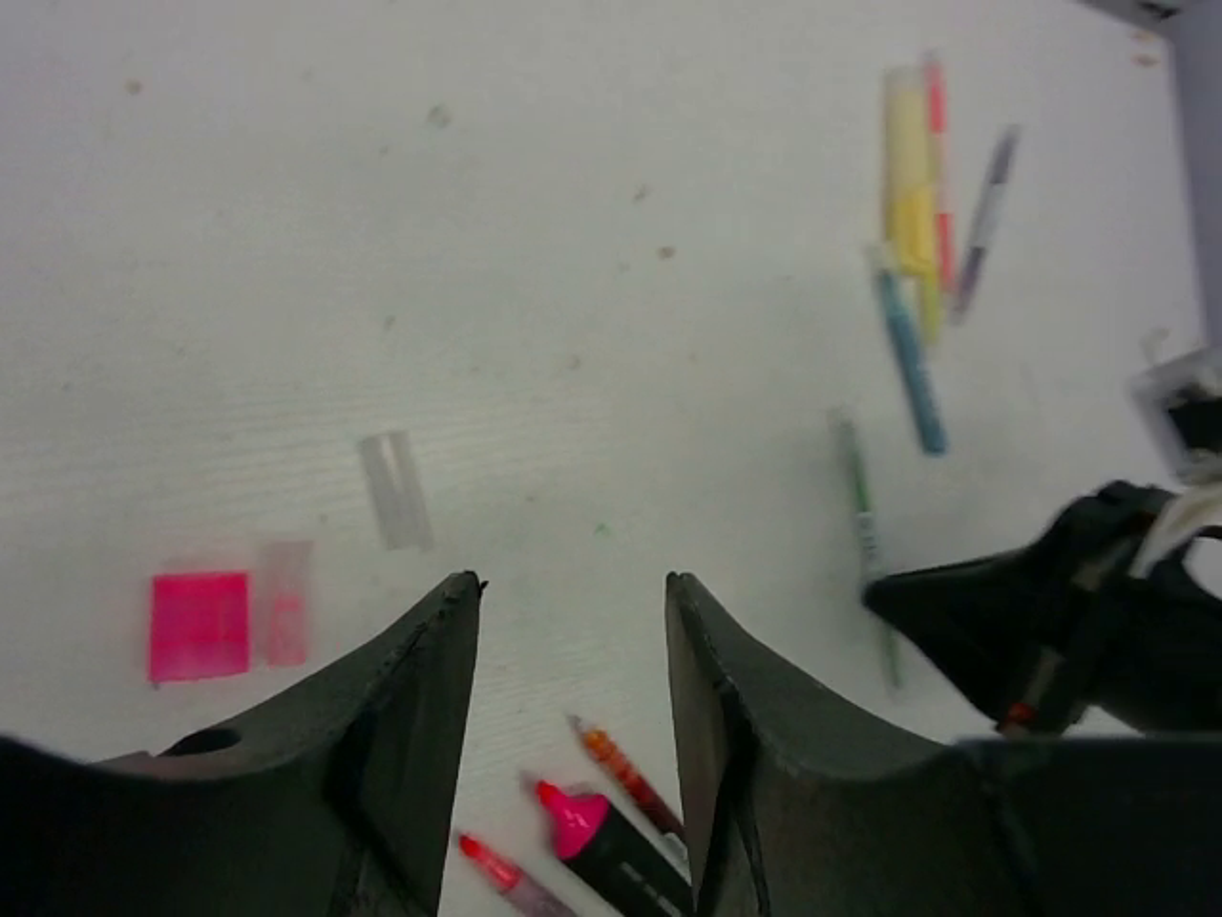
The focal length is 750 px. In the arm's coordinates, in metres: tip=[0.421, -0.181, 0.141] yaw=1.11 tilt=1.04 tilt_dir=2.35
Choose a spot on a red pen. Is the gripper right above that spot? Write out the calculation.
Red pen: pixel (510, 879)
Spot straight below the gripper: (414, 568)
Error right in the image ≈ 0.037 m
Error up in the image ≈ -0.110 m
Image right, in the arm's axes = (cos(yaw), sin(yaw)) = (cos(1.11), sin(1.11)) = (0.445, 0.896)
Image up, in the arm's axes = (-sin(yaw), cos(yaw)) = (-0.896, 0.445)
Move = error right × image right + error up × image up = 0.037 × (0.445, 0.896) + (-0.110) × (-0.896, 0.445) = (0.115, -0.016) m
Goal = tip + move = (0.421, -0.181) + (0.115, -0.016) = (0.536, -0.197) m
Length of the move = √(0.115² + (-0.016)²) = 0.116 m
Lined up (within 0.02 m)? 0.116 ≥ 0.02, so no
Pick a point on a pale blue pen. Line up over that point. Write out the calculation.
Pale blue pen: pixel (905, 344)
Spot straight below the gripper: (414, 568)
Error right in the image ≈ 0.257 m
Error up in the image ≈ 0.116 m
Image right, in the arm's axes = (cos(yaw), sin(yaw)) = (cos(1.11), sin(1.11)) = (0.445, 0.896)
Image up, in the arm's axes = (-sin(yaw), cos(yaw)) = (-0.896, 0.445)
Move = error right × image right + error up × image up = 0.257 × (0.445, 0.896) + 0.116 × (-0.896, 0.445) = (0.010, 0.282) m
Goal = tip + move = (0.421, -0.181) + (0.010, 0.282) = (0.431, 0.101) m
Length of the move = √(0.010² + 0.282²) = 0.282 m
Lined up before the move (within 0.02 m)? 0.282 ≥ 0.02, so no
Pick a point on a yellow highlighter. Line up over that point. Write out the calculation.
Yellow highlighter: pixel (909, 148)
Spot straight below the gripper: (414, 568)
Error right in the image ≈ 0.270 m
Error up in the image ≈ 0.231 m
Image right, in the arm's axes = (cos(yaw), sin(yaw)) = (cos(1.11), sin(1.11)) = (0.445, 0.896)
Image up, in the arm's axes = (-sin(yaw), cos(yaw)) = (-0.896, 0.445)
Move = error right × image right + error up × image up = 0.270 × (0.445, 0.896) + 0.231 × (-0.896, 0.445) = (-0.087, 0.345) m
Goal = tip + move = (0.421, -0.181) + (-0.087, 0.345) = (0.334, 0.164) m
Length of the move = √((-0.087)² + 0.345²) = 0.356 m
Lined up before the move (within 0.02 m)? 0.356 ≥ 0.02, so no
